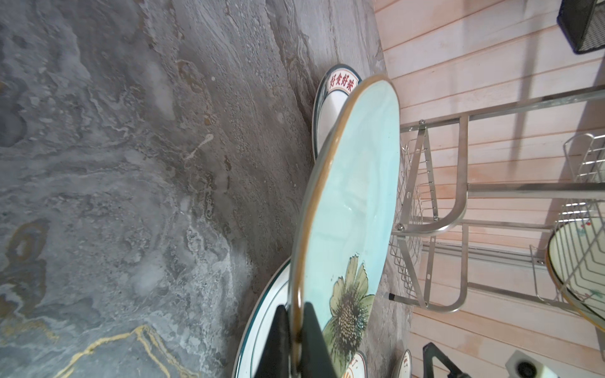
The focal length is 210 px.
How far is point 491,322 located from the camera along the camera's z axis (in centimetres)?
68.5

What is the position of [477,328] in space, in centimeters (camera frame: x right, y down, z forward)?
(59.1, 41.3, 69.1)

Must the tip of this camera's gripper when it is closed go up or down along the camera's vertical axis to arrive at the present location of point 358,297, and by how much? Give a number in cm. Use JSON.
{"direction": "down", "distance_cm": 2.9}

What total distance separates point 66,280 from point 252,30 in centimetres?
21.4

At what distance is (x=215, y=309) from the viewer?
16.8cm

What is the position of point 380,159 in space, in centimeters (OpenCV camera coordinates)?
(6.4, -2.4, 16.4)

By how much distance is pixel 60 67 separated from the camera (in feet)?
0.344

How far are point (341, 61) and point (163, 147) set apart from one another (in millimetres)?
288

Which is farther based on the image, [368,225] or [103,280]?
[368,225]

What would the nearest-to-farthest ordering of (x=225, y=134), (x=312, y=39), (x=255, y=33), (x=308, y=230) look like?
(x=308, y=230) → (x=225, y=134) → (x=255, y=33) → (x=312, y=39)

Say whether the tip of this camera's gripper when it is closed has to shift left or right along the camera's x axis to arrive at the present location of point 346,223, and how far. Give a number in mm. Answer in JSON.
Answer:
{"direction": "right", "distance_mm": 36}

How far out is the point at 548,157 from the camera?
0.497 metres

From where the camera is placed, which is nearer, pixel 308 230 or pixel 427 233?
pixel 308 230

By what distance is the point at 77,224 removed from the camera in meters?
0.110

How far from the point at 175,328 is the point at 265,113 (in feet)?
0.587

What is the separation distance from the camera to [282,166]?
22.4 centimetres

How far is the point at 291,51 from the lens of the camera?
234 mm

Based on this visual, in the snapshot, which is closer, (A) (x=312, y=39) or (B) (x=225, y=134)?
(B) (x=225, y=134)

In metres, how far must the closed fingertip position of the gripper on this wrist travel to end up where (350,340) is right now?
0.098

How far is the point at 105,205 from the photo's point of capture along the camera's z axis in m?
0.118

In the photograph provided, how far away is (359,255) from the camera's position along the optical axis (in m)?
0.175

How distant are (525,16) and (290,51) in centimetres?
42.4

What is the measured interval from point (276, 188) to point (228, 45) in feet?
0.404

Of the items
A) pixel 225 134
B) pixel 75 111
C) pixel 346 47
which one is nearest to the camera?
pixel 75 111

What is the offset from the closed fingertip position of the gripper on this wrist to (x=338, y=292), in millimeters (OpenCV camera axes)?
(28, 14, 52)

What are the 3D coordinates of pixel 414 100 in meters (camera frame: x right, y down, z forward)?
(0.285, -0.211, 0.516)

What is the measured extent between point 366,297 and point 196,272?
14.2cm
